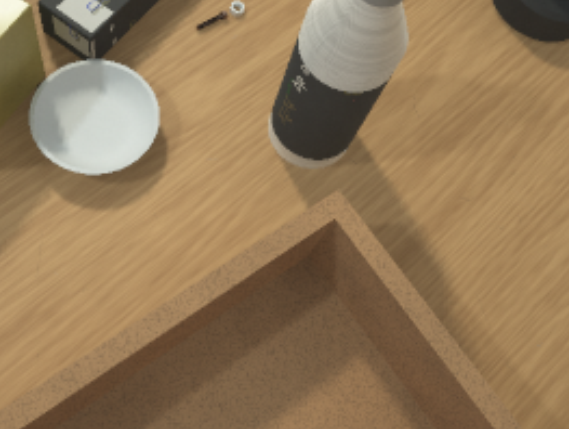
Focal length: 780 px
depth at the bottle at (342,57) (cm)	40
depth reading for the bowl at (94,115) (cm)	51
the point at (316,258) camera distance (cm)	49
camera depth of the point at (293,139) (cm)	50
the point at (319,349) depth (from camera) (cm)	48
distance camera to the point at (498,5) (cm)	59
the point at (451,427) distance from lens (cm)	46
